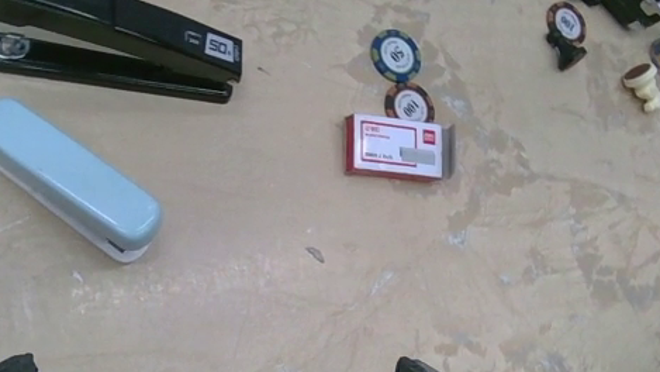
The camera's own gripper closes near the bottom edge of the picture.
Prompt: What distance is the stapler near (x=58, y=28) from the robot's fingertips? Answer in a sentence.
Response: The separation between the fingertips and the stapler near (x=58, y=28) measures 23.6 cm.

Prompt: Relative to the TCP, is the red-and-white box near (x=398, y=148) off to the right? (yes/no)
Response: yes

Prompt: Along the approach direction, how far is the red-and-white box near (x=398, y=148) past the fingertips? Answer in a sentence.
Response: Measured along the approach axis, the fingertips are short of the red-and-white box near (x=398, y=148) by 24.7 cm.

